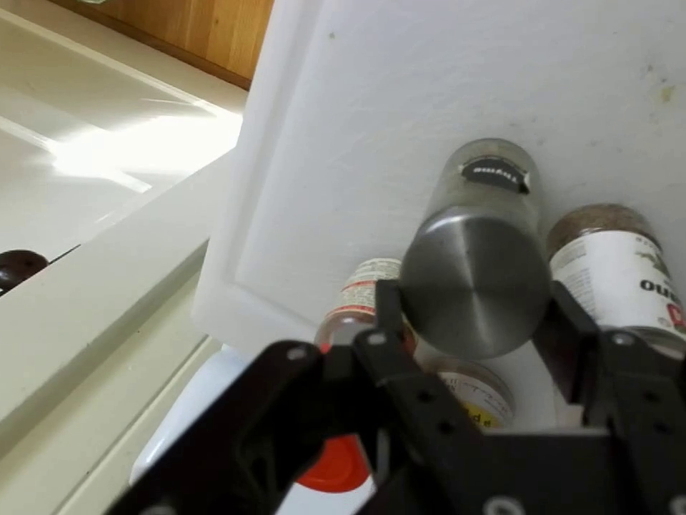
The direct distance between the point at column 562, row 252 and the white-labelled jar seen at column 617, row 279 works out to 3.3 cm.
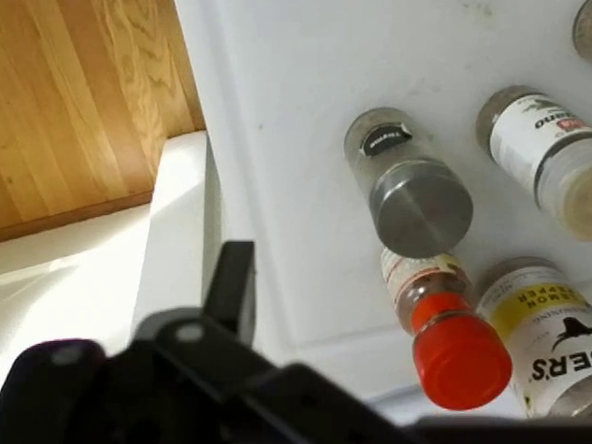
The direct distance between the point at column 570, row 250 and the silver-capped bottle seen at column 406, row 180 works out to 18.8 cm.
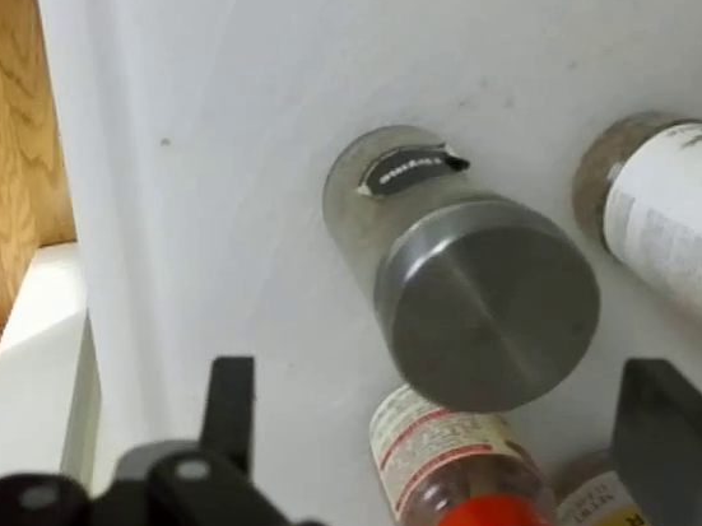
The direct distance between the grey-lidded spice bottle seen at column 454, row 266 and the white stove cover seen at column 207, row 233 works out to 10.4 cm.
